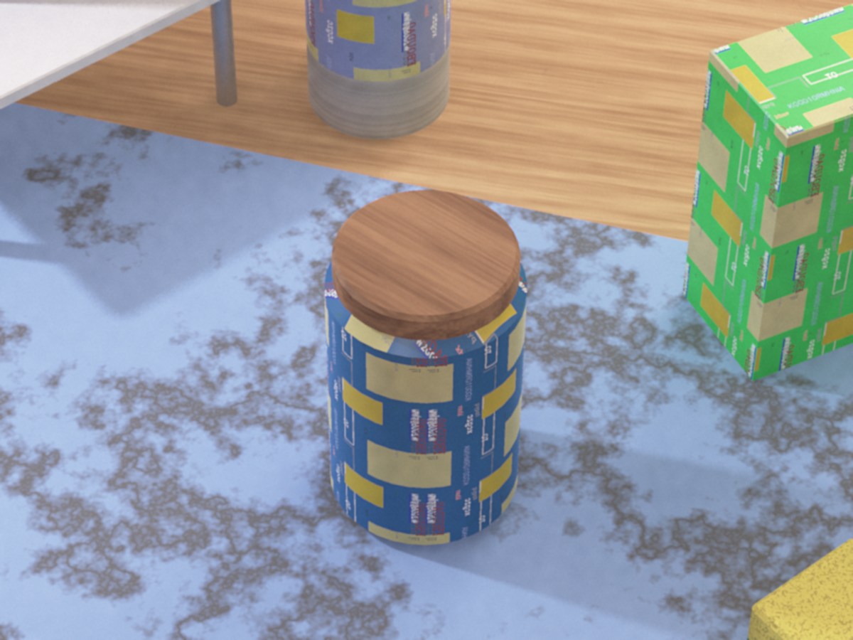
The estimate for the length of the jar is 16.3 cm.
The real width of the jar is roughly 8.4 cm.
